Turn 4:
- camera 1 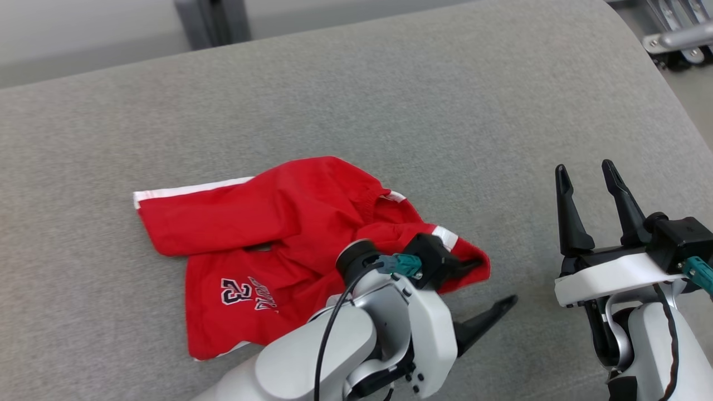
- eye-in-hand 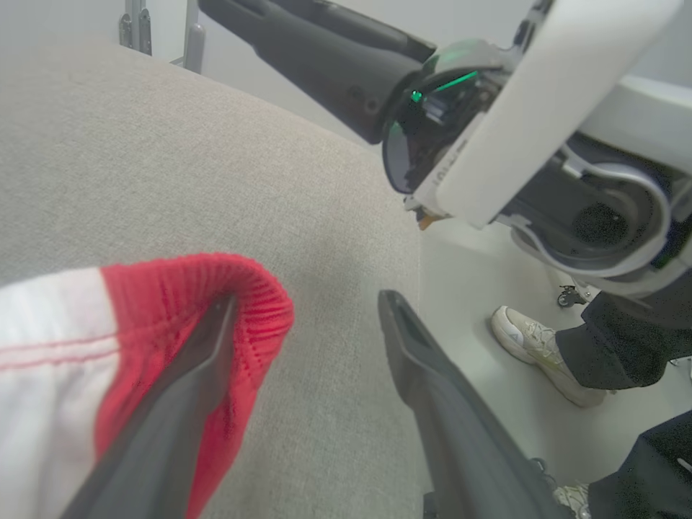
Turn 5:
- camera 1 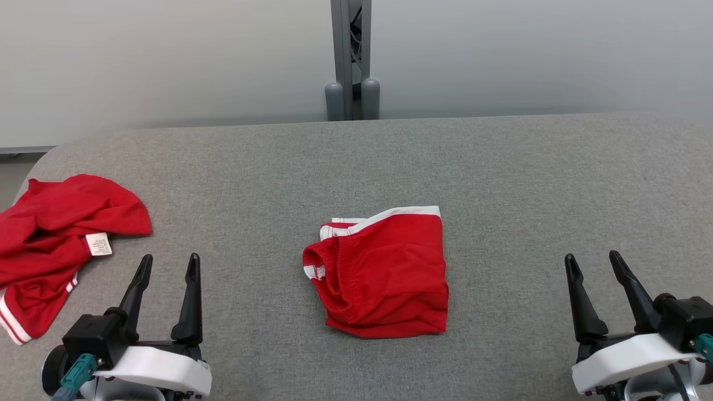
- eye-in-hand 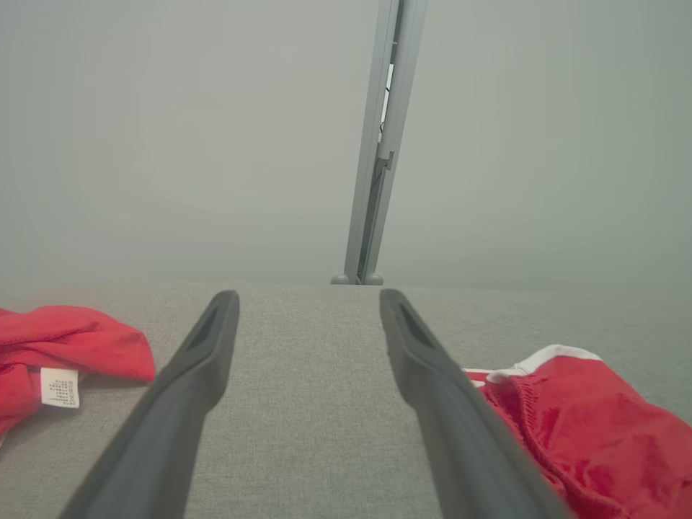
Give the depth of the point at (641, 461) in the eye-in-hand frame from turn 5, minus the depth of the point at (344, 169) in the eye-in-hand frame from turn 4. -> -174 millimetres
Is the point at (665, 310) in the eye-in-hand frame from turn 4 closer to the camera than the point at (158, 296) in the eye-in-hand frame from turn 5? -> Yes
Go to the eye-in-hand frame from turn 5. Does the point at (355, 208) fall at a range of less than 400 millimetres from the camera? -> No
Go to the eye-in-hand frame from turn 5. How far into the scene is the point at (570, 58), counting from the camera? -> 653 millimetres
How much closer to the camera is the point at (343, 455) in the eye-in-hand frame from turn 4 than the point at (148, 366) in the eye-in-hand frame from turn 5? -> 96 millimetres
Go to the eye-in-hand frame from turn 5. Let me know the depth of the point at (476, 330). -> 403 millimetres
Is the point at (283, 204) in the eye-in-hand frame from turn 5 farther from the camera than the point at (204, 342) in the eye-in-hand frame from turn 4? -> Yes
